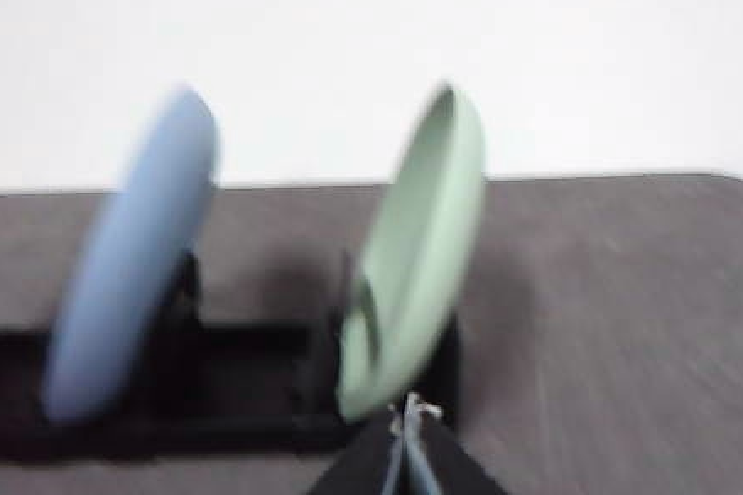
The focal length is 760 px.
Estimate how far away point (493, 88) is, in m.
0.737
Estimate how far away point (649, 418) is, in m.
0.455
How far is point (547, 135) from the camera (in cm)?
76.4
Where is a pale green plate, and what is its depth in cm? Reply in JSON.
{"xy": [417, 252], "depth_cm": 34.6}
